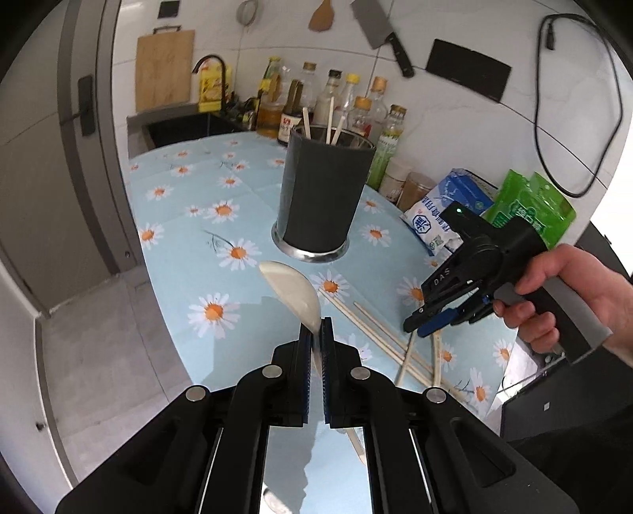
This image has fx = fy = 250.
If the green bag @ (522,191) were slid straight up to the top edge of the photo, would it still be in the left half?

no

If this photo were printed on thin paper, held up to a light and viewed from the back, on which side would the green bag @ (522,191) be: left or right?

left

